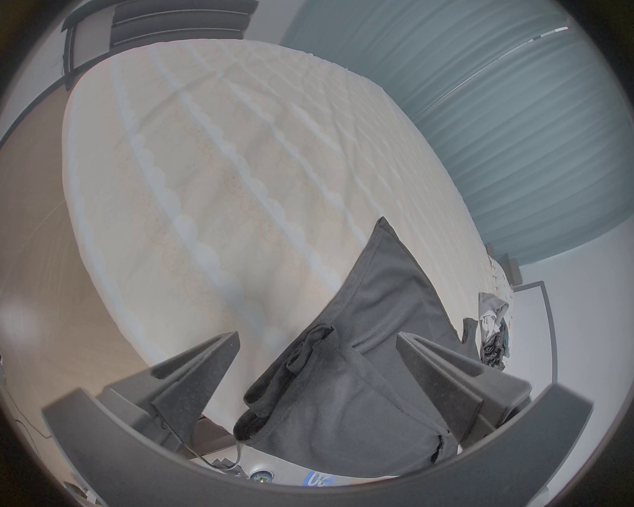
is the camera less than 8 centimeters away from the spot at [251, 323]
no
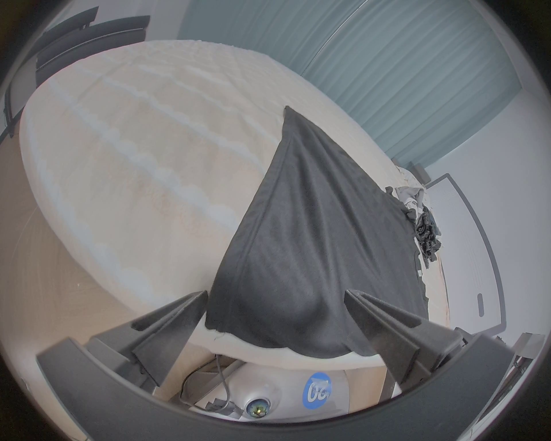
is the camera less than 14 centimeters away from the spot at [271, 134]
no
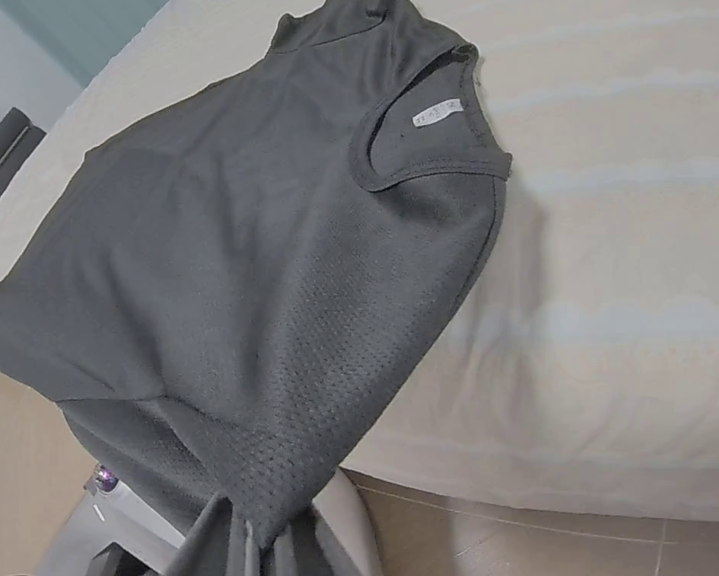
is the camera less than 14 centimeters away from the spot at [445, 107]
no
